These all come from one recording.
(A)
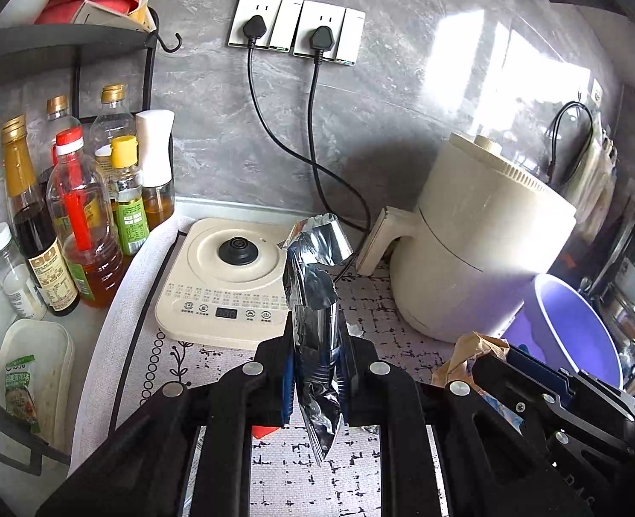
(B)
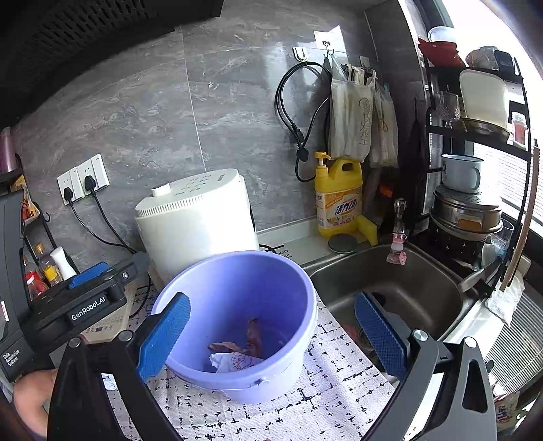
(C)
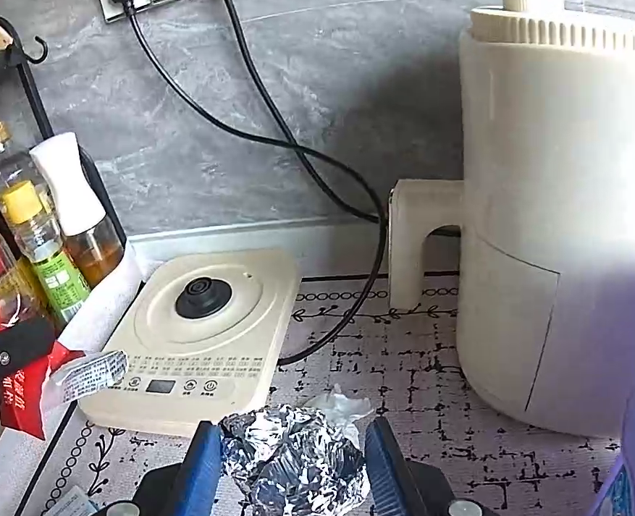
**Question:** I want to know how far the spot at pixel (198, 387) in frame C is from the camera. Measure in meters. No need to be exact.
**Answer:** 0.32 m

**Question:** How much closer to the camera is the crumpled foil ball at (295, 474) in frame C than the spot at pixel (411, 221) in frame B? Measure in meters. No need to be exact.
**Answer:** 0.36 m

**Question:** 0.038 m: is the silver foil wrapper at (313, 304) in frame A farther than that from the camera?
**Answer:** yes

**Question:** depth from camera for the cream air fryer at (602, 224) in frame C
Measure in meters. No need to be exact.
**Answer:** 0.17 m

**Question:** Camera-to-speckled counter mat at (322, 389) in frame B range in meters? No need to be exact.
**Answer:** 0.24 m

